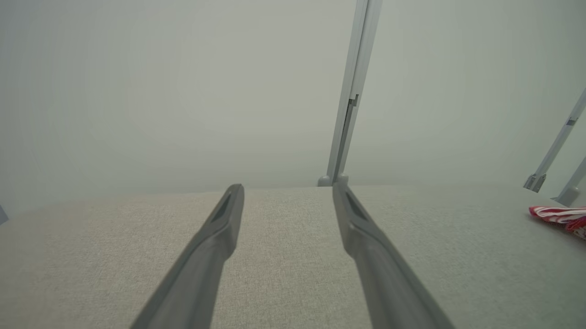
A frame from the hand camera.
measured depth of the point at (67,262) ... 0.234m
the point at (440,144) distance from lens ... 0.795m
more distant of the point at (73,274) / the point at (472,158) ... the point at (472,158)
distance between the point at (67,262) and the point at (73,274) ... 0.025m
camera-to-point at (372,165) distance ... 0.783m
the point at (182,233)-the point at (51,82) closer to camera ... the point at (182,233)
